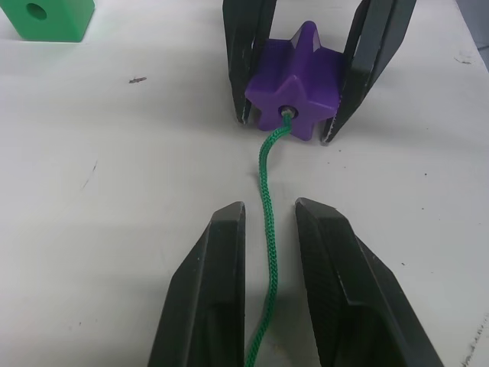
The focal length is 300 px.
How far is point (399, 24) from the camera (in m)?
0.10
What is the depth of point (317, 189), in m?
0.11
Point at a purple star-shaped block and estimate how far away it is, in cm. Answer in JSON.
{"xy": [298, 76], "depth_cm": 9.5}
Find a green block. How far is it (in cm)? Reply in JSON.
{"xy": [56, 21], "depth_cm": 13.4}
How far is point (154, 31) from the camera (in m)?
0.15
